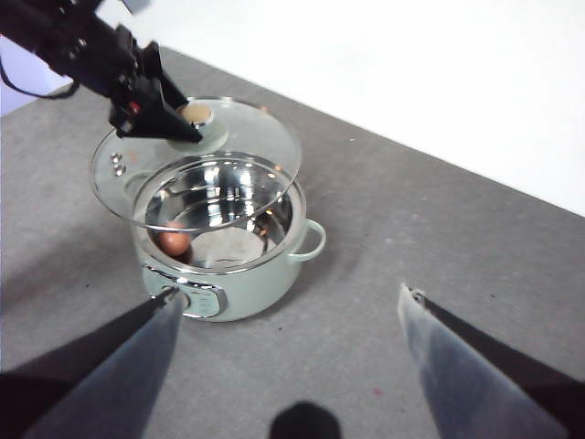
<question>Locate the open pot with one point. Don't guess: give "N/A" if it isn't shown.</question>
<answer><229, 274></answer>
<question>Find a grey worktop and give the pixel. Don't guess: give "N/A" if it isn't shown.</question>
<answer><440, 237></answer>
